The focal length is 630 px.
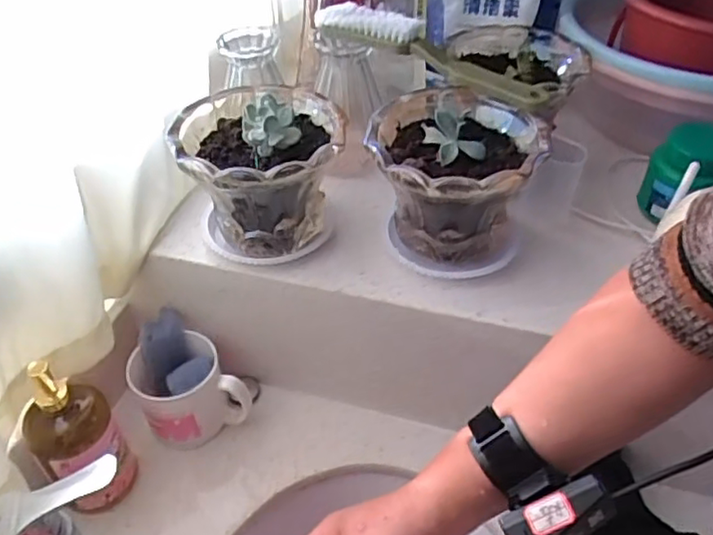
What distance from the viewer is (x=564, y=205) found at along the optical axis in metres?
0.65

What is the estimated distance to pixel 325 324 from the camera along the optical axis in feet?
2.07

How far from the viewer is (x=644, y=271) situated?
0.40 meters

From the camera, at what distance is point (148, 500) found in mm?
645

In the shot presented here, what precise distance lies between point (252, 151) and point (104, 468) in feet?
0.94

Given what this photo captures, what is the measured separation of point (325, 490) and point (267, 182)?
1.105 feet

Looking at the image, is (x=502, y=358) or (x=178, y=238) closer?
(x=502, y=358)

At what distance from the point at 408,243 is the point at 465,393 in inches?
6.26

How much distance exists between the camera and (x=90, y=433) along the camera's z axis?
0.58 m

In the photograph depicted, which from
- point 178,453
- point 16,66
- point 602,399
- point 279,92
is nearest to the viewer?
point 602,399

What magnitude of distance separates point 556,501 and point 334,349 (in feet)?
0.98

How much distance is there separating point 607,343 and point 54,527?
39.6 centimetres

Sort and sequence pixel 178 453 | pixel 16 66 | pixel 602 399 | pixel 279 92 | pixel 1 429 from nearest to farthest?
pixel 602 399, pixel 1 429, pixel 279 92, pixel 178 453, pixel 16 66

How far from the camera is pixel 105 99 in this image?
1.05 meters

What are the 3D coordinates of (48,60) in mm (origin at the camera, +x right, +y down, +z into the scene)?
(-435, -292, 897)

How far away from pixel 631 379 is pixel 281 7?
77.6cm

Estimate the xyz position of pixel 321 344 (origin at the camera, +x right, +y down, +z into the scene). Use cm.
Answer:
(-3.6, 8.0, 65.6)

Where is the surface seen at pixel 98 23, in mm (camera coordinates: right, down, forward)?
(-349, -330, 858)

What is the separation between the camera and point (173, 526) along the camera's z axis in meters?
0.62

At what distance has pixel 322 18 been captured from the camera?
2.035 ft

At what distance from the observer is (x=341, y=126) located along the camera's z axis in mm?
584

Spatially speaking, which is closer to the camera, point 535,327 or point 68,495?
point 68,495

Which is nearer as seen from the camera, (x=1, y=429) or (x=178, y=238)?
(x=1, y=429)
